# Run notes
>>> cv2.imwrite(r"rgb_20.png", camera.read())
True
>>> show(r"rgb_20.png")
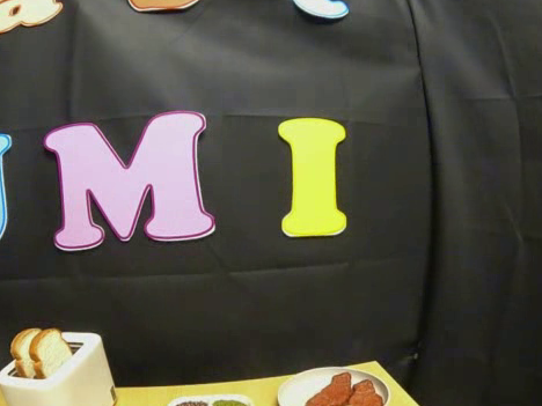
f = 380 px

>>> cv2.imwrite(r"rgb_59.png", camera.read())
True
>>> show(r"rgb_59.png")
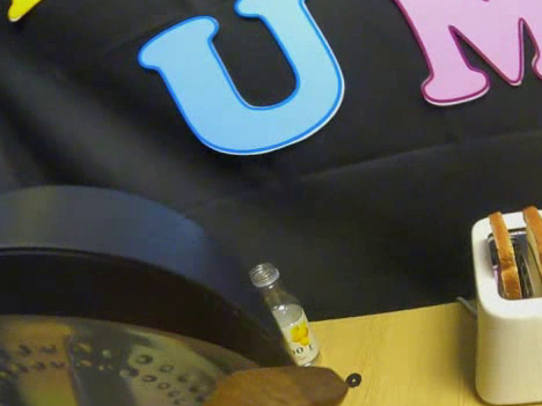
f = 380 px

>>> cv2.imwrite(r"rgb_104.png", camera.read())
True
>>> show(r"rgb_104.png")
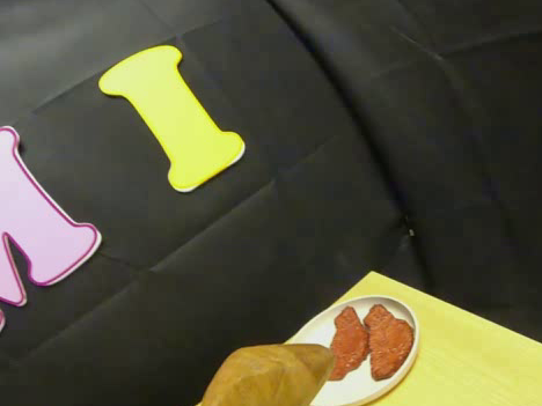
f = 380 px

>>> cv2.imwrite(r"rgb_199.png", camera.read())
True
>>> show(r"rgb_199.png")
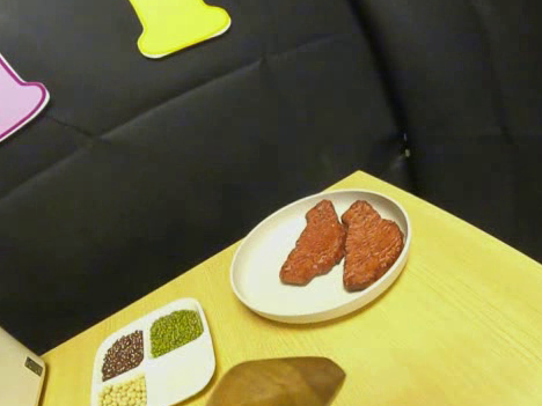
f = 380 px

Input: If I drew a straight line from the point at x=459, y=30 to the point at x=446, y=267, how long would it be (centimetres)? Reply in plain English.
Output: They're about 51.7 cm apart.
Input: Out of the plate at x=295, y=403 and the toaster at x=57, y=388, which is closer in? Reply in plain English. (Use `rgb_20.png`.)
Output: the toaster
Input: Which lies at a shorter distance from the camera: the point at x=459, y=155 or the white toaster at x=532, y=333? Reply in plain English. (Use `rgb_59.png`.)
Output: The white toaster at x=532, y=333.
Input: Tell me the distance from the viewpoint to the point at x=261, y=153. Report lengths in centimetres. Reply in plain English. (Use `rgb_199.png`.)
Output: 63.7 cm from the camera.
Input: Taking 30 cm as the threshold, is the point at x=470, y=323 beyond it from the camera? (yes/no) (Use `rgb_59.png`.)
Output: yes
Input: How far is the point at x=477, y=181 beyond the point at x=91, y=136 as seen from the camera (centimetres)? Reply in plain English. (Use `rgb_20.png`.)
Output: Around 13.4 cm deeper.
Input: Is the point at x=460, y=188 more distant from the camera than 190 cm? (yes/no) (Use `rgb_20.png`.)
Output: no
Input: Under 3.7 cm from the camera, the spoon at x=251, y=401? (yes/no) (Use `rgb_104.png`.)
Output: no
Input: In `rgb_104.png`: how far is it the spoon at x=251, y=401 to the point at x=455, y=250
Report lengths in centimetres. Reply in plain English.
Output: 84.4 cm
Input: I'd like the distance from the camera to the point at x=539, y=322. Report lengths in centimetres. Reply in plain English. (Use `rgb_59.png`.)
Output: The depth is 26.0 cm.
